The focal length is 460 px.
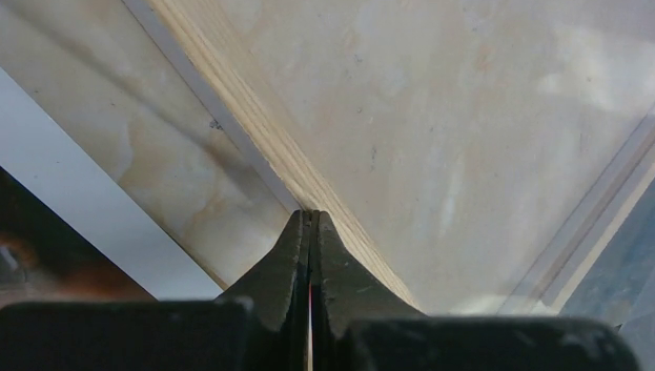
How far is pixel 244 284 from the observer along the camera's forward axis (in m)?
0.086

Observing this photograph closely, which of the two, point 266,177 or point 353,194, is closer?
point 266,177

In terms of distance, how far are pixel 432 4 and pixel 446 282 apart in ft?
0.461

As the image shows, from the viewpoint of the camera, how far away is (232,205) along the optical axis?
154 mm

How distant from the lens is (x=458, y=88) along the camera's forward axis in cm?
20.4

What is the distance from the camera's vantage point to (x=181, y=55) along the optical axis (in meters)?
0.128

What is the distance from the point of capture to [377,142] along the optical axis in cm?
18.5

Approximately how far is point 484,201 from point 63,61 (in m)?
0.203

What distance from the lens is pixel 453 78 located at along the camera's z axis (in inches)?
7.89

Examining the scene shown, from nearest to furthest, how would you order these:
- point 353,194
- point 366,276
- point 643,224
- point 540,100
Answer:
point 366,276 < point 353,194 < point 540,100 < point 643,224

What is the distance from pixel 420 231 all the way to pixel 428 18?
96mm

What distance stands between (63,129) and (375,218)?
12.5cm

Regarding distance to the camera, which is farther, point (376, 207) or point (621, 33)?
point (621, 33)

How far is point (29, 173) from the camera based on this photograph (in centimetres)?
11.0

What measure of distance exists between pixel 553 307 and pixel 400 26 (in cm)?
21.1

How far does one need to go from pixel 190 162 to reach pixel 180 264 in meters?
0.032

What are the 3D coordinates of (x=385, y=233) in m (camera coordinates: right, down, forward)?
(0.025, 0.021, 0.204)

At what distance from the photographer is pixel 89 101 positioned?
0.118 metres

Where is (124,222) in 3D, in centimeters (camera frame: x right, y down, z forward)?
(-5.8, 1.1, 12.8)

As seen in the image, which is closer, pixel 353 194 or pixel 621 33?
pixel 353 194

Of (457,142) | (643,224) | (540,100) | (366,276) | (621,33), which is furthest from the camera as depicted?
(643,224)

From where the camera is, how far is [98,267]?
128mm

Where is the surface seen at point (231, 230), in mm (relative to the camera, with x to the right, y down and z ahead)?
(-33, 15, 156)
